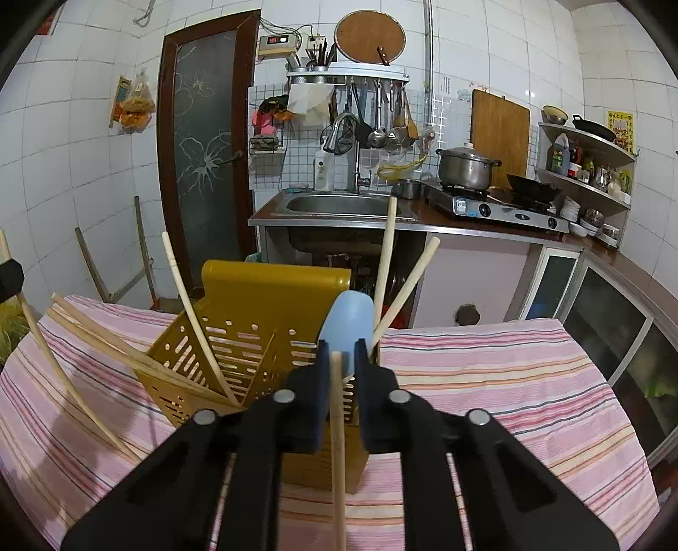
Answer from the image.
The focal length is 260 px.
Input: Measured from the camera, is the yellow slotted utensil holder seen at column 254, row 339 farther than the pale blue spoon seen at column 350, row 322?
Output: yes
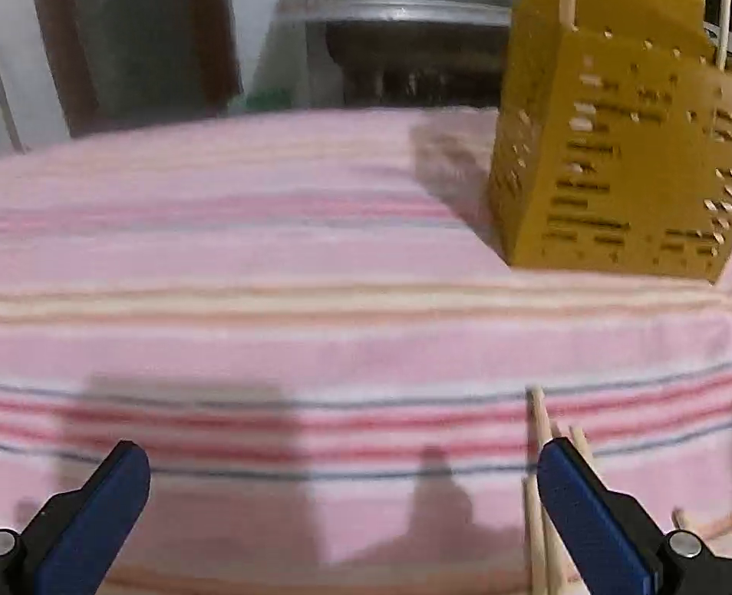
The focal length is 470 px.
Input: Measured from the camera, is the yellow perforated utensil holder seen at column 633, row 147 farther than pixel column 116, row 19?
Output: no
